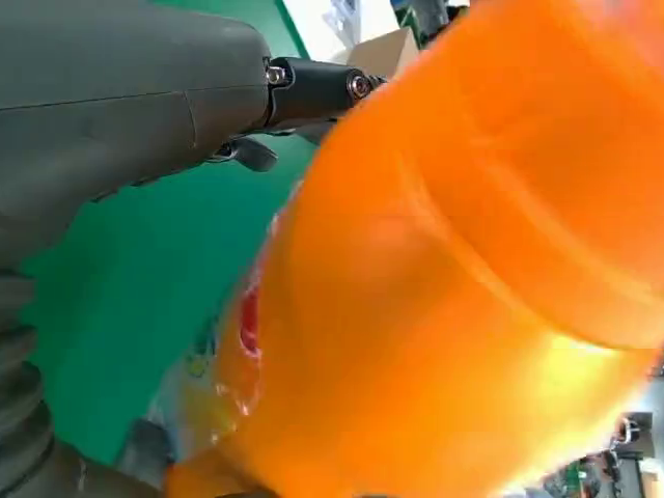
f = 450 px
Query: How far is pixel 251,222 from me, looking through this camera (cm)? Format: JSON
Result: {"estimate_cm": 54.7}
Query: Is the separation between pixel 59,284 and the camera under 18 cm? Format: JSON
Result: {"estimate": false}
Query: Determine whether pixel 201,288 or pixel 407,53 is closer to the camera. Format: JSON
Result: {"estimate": "pixel 201,288"}
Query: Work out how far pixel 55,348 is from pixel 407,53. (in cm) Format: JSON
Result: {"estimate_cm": 71.6}
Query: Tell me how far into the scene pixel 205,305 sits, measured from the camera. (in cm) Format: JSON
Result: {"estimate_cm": 46.9}
